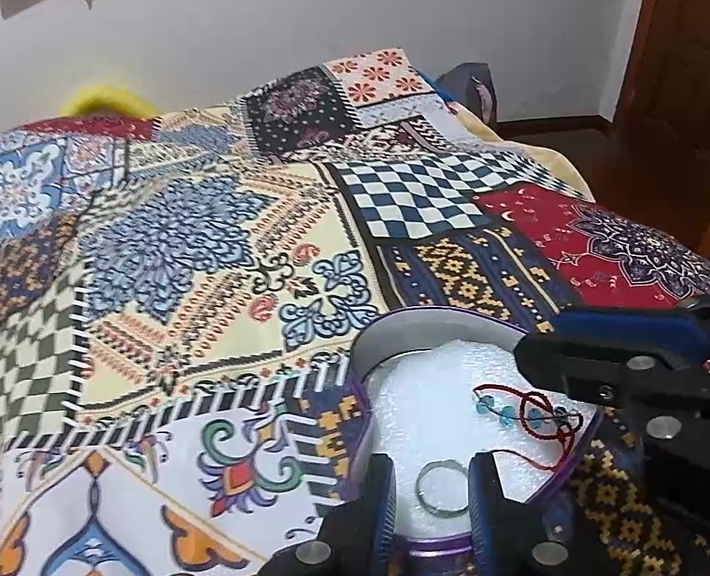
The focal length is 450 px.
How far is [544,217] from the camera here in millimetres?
274

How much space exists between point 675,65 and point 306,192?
1881 mm

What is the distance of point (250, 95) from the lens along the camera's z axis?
69.9cm

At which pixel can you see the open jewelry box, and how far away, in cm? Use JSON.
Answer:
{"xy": [385, 341], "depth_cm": 18.3}

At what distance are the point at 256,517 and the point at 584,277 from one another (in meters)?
0.205

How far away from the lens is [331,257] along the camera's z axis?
0.808 feet

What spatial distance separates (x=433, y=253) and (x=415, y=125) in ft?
1.274

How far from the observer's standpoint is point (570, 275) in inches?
8.94

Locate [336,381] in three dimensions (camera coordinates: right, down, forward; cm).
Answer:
(-0.9, 4.2, 20.1)

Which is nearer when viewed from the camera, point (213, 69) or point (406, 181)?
point (406, 181)

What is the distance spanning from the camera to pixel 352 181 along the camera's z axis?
11.87 inches

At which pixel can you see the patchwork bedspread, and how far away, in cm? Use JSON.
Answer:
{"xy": [199, 279], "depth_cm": 23.5}

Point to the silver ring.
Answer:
(441, 487)

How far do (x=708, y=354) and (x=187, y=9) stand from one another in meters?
1.348

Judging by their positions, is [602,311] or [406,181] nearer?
[602,311]

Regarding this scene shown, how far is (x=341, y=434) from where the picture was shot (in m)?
0.182

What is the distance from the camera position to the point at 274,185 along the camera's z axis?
0.966ft

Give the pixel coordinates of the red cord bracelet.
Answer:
[531,414]

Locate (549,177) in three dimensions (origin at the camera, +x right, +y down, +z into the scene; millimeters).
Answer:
(186, -115, 407)

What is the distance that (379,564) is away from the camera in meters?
0.072
